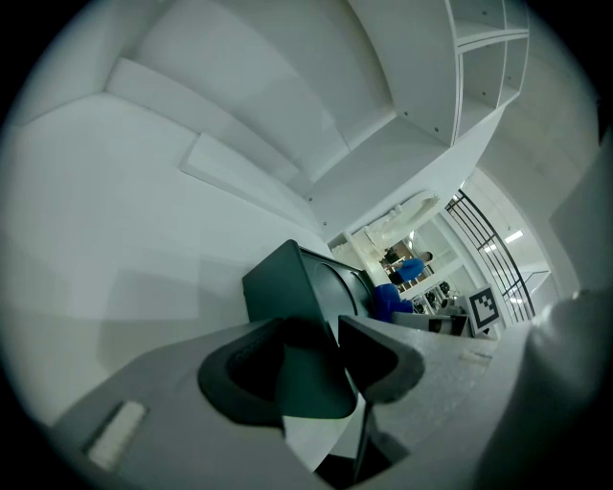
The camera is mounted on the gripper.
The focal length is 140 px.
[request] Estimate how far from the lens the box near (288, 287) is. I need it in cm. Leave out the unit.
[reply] 12.7
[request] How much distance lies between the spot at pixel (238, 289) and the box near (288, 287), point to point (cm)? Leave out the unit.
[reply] 6.3
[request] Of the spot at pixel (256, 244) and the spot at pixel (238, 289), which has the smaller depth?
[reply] spot at pixel (238, 289)
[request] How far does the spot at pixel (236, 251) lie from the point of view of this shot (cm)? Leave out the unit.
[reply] 17.5
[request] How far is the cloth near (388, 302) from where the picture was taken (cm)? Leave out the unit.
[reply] 21.8
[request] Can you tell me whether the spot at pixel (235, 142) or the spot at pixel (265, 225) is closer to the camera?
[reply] spot at pixel (265, 225)
